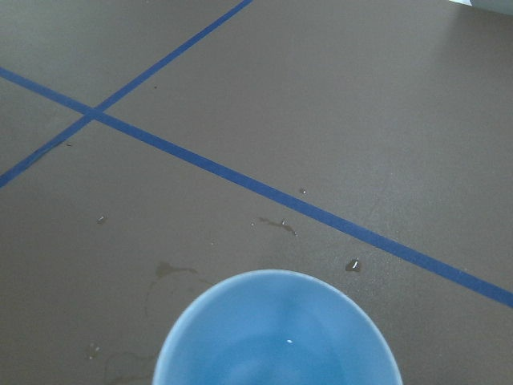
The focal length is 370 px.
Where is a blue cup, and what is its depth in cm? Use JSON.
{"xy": [266, 326], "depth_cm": 16.0}
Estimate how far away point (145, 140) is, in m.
0.297
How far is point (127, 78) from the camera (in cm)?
35.0
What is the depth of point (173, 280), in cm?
22.2
